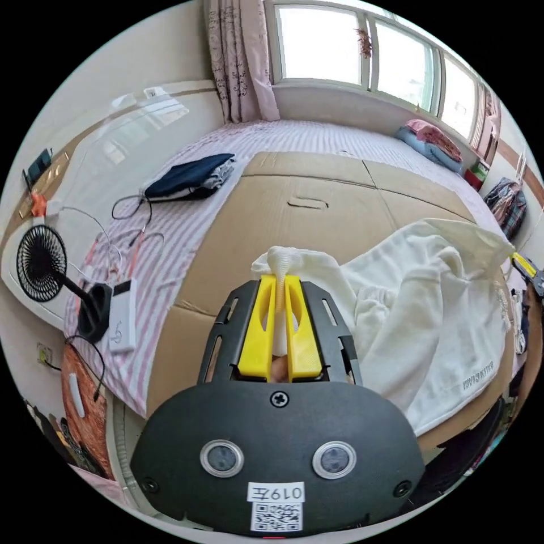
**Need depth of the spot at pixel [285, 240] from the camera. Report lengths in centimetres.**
Approximately 34.4 centimetres.

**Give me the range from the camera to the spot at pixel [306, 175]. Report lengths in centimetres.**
Approximately 48.5 centimetres.

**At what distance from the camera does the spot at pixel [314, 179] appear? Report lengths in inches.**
Approximately 18.6 inches.

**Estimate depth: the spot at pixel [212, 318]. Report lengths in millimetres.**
Approximately 269 millimetres.

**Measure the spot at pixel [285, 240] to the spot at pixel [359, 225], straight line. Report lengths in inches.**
Approximately 7.8 inches.

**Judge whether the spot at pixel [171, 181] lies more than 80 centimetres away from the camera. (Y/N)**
N.

